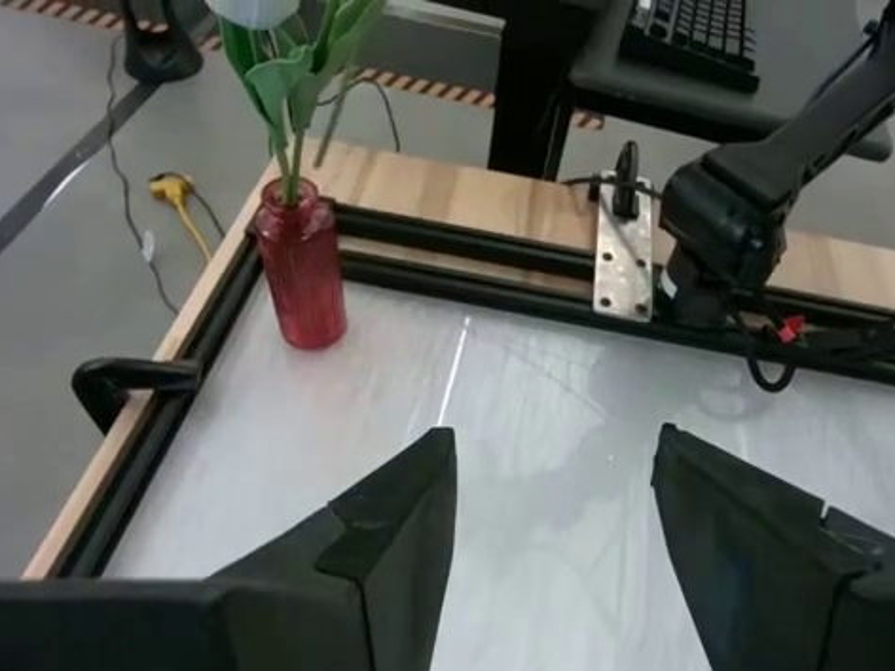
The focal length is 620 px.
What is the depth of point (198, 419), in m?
0.428
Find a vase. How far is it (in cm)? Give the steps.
Location: (302, 279)
Endpoints: (265, 268), (340, 260)
Size in pixels = sqrt((340 - 265)^2 + (268 - 260)^2) = 75 px
Real size ≈ 5.0 cm
Distance = focal length * real size / size in pixels = 620 * 5.0 / 75 = 41.3 cm
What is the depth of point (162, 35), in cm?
209.9
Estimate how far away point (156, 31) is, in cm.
208.8
